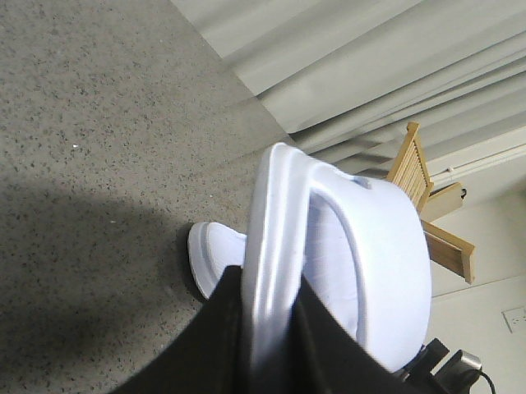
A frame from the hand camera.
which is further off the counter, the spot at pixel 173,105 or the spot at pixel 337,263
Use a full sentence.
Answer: The one that's higher is the spot at pixel 337,263.
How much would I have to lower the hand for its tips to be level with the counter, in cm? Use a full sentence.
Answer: To bring its tips level with the counter, the hand must descend 16.0 centimetres.
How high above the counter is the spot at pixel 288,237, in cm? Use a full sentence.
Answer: Relative to the counter, the height of the spot at pixel 288,237 is 17.9 centimetres.
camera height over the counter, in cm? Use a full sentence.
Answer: The lens's height over the counter is 20.8 centimetres.
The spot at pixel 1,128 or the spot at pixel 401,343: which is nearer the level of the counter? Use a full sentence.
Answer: The one that's lower is the spot at pixel 1,128.
